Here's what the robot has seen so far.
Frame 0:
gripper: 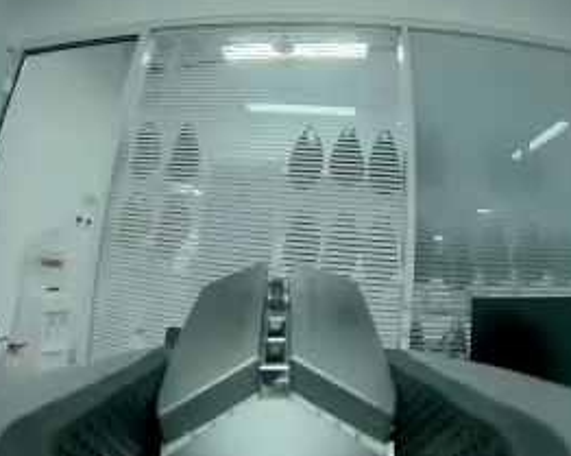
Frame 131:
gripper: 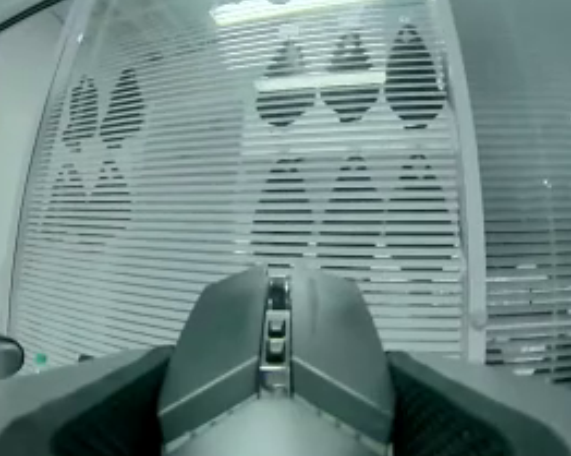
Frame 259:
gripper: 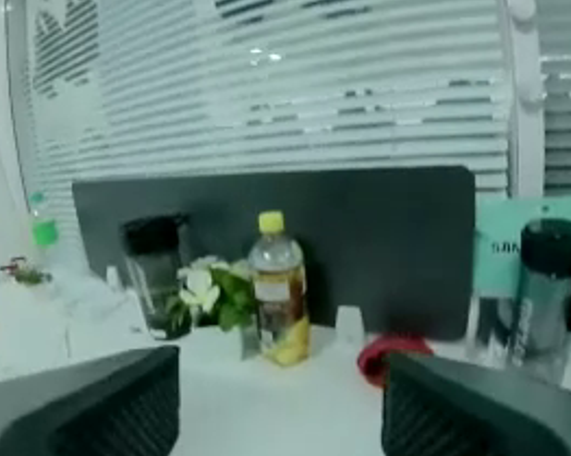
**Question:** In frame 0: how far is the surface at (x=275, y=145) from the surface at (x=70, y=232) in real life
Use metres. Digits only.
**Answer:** 1.12

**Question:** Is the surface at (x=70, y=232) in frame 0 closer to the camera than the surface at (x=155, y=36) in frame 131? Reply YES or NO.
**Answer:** NO.

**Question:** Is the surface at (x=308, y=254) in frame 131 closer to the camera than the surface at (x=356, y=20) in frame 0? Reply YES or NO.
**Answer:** YES.

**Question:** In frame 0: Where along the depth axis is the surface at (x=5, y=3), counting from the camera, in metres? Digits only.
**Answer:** 1.45

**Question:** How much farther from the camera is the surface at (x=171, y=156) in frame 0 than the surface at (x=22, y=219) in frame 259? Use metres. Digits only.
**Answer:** 0.46

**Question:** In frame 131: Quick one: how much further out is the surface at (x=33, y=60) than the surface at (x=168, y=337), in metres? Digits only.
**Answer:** 0.37

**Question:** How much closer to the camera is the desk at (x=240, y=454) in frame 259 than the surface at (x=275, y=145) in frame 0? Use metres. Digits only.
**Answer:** 0.99

